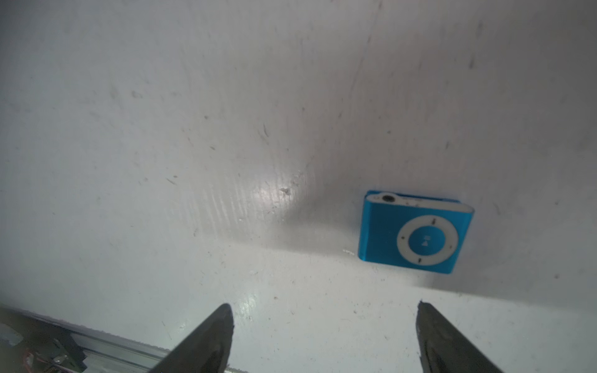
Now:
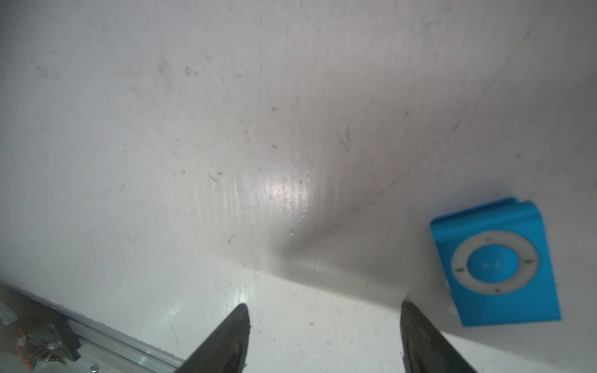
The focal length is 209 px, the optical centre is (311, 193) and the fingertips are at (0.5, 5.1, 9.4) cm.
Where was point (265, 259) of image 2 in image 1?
[227, 246]
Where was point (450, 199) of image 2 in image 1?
[351, 172]
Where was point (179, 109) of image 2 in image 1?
[133, 126]
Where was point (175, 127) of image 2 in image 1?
[133, 142]
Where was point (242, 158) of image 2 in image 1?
[190, 161]
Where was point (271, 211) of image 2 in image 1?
[222, 202]
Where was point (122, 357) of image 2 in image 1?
[126, 362]
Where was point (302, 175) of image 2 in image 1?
[239, 169]
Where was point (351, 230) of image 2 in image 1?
[286, 210]
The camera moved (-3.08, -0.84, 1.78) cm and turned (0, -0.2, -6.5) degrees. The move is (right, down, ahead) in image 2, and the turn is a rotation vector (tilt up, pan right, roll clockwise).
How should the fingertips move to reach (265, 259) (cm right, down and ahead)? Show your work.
Match in image 1: (227, 246)
Lens distortion: small
With the camera's turn undone = (227, 246) rotated by (0, 0.2, 6.5) degrees = (222, 236)
Parallax in x = 222 - 265 = -43 px
Pixels from centre = 222 - 311 = -89 px
Depth = (focal length × move right - pixels from centre × move ahead) / parallax = (209 × (-3.08) - (-89) × 1.78) / (-43) = (-643.72 - (-158.42)) / (-43) = -485.3 / (-43) = 11.3 cm
Right of the camera ≈ -2.5 cm
Down from the camera ≈ 3.3 cm
From the fingertips = (right, down, depth) - fingertips = (-2.5, 3.3, 11.3) - (0.5, 5.1, 9.4) = (-3.0, -1.8, 1.9) cm
Between the fingers? no
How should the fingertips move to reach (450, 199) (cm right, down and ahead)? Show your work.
Match in image 1: (351, 172)
Lens distortion: small
With the camera's turn undone = (351, 172) rotated by (0, 0.2, 6.5) degrees = (354, 177)
Parallax in x = 354 - 450 = -96 px
Pixels from centre = 354 - 311 = 43 px
Depth = (focal length × move right - pixels from centre × move ahead) / parallax = (209 × (-3.08) - 43 × 1.78) / (-96) = (-643.72 - 76.54) / (-96) = -720.26 / (-96) = 7.5 cm
Right of the camera = (x - centre x) × depth / focal length = (450 - 311) × 7.5 / 209 = 5.0 cm
Down from the camera = (y - centre y) × depth / focal length = (199 - 193) × 7.5 / 209 = 0.2 cm
From the fingertips = (right, down, depth) - fingertips = (5.0, 0.2, 7.5) - (0.5, 5.1, 9.4) = (4.5, -4.9, -1.9) cm
Between the fingers? no
